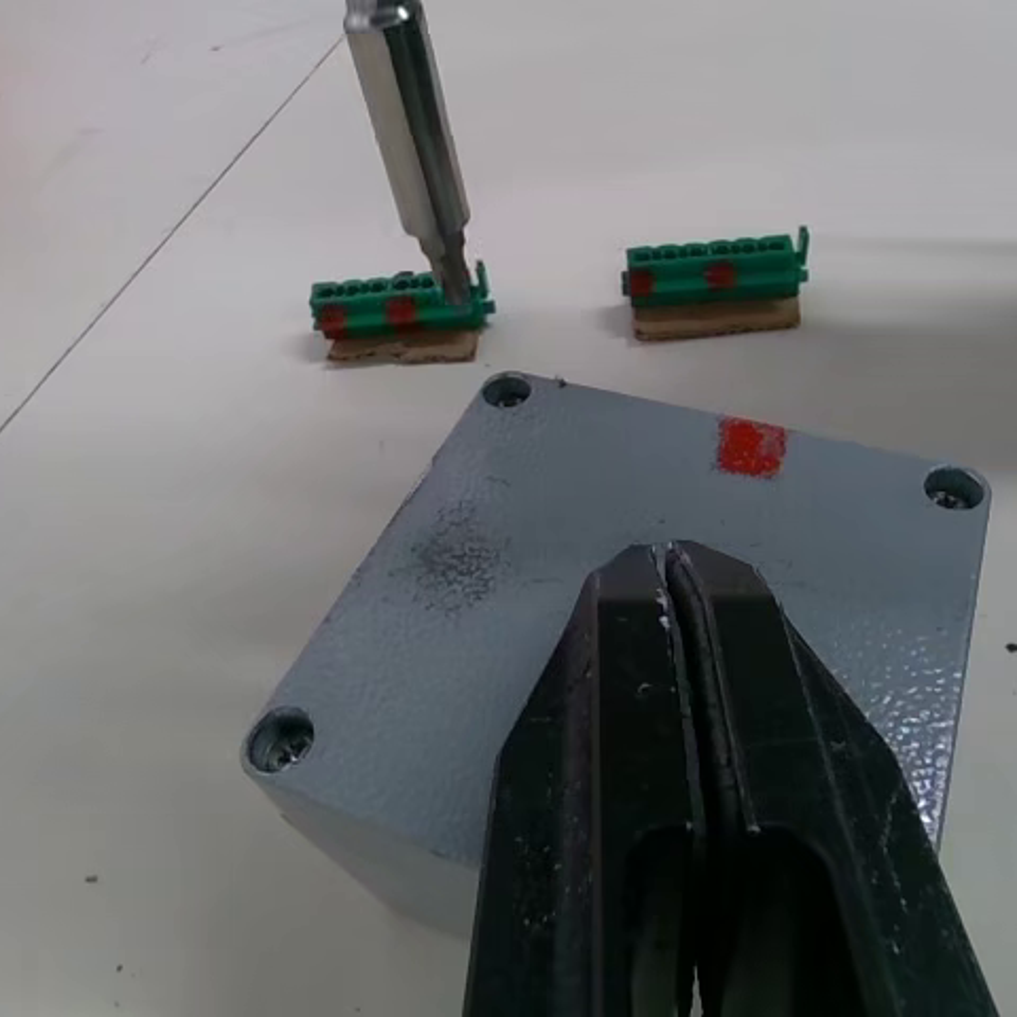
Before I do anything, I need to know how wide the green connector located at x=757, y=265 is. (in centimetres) 1.5
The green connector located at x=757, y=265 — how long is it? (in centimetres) 4.7
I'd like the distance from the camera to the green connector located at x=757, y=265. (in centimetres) 21.6
